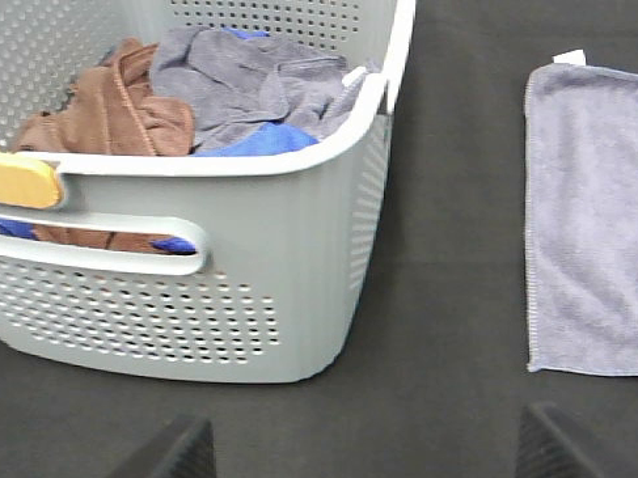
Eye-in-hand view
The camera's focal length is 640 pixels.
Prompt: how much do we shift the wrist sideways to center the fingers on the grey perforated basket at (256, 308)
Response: left 5.1 centimetres

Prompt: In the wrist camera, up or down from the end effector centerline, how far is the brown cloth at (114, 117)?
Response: up 2.0 centimetres

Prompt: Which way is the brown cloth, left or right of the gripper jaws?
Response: left

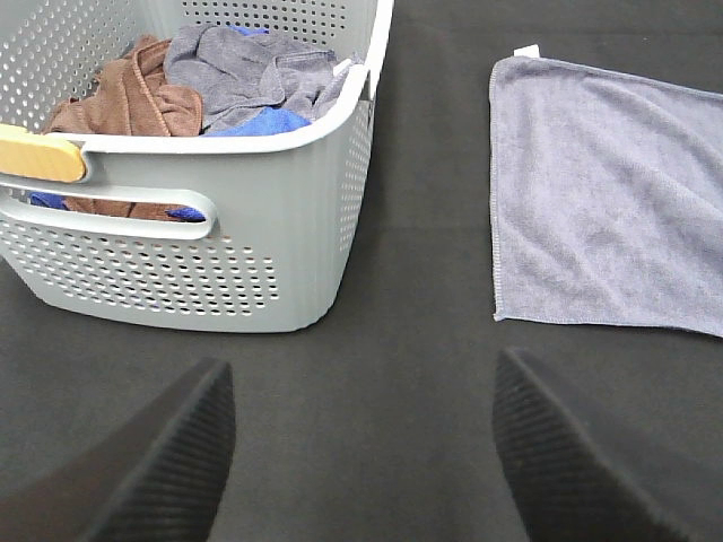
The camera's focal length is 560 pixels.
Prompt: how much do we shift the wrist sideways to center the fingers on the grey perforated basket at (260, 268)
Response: left 5.6 centimetres

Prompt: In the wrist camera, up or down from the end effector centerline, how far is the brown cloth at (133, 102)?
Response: up 2.0 centimetres

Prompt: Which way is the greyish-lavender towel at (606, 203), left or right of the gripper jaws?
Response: right

